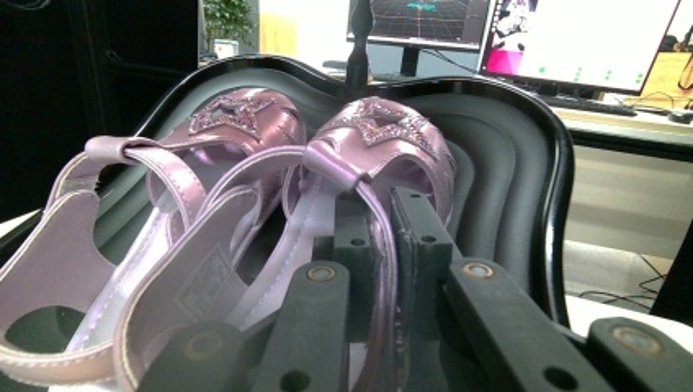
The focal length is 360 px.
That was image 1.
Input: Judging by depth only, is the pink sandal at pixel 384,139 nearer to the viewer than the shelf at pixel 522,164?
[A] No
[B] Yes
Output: [B]
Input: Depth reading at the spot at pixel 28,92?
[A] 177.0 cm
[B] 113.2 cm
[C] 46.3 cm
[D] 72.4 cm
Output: [B]
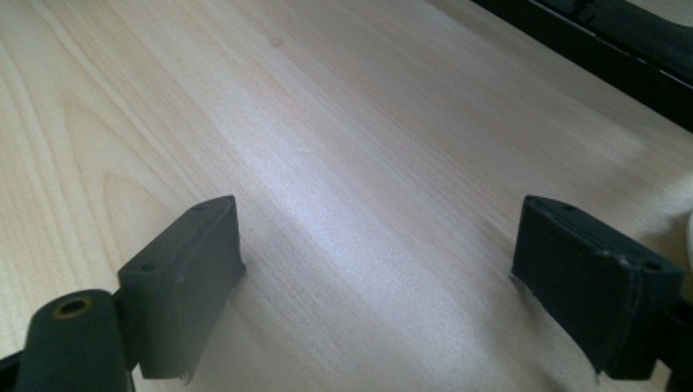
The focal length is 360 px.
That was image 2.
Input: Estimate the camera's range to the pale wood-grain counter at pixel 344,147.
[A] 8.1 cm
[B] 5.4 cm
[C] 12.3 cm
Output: [C]
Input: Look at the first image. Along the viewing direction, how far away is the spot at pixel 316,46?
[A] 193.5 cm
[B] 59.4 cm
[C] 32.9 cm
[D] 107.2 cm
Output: [A]
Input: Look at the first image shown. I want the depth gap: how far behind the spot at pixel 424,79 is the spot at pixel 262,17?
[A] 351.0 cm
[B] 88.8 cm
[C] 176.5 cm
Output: [C]
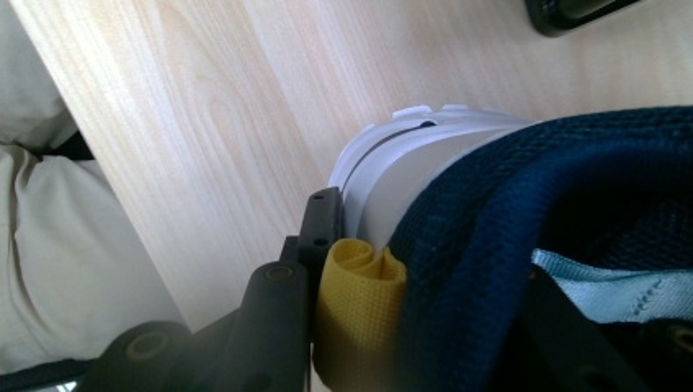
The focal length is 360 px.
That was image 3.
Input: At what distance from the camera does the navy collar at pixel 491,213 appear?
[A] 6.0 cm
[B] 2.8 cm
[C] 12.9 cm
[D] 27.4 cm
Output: [A]
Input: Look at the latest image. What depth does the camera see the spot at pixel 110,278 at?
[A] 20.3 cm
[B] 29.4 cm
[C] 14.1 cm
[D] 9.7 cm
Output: [B]
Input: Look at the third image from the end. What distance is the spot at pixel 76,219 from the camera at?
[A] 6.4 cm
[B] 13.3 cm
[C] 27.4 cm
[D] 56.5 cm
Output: [B]
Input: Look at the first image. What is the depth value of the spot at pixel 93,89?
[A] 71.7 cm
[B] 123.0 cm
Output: [B]
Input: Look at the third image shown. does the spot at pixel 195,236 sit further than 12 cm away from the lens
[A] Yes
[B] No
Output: [A]
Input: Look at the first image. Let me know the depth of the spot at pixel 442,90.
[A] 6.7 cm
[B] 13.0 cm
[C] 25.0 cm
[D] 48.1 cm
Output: [C]
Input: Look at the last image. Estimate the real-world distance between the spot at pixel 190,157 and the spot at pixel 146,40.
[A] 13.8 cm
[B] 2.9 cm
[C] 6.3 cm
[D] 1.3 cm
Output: [C]
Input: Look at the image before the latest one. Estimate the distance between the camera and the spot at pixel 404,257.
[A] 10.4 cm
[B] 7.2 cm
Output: [A]
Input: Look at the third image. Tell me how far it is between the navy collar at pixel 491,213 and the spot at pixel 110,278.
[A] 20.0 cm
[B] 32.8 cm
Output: [B]
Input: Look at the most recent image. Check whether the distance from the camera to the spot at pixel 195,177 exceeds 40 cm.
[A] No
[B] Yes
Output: [A]
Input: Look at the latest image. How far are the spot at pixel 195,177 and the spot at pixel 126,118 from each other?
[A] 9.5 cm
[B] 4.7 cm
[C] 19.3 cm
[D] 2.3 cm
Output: [B]
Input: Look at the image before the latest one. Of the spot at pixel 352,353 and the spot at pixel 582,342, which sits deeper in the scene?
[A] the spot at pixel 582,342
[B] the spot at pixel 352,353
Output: [B]
